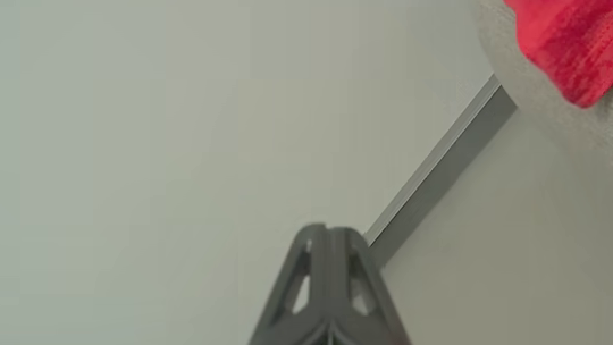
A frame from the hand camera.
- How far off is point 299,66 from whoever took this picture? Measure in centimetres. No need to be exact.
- ~66 centimetres
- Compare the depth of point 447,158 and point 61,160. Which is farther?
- point 447,158
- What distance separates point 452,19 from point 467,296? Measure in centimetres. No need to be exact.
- ~34 centimetres
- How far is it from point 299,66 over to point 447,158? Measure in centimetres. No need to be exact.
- ~30 centimetres
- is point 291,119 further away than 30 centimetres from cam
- yep
